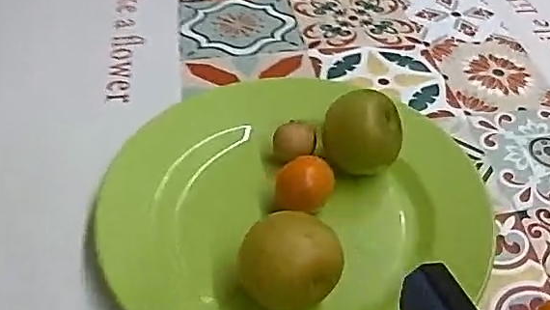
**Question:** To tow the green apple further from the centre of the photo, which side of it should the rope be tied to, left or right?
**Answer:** right

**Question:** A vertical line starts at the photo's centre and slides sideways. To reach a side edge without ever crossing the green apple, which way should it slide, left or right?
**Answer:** left

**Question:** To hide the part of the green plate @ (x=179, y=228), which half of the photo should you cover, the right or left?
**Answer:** left

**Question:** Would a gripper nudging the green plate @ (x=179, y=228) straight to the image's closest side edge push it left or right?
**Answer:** left

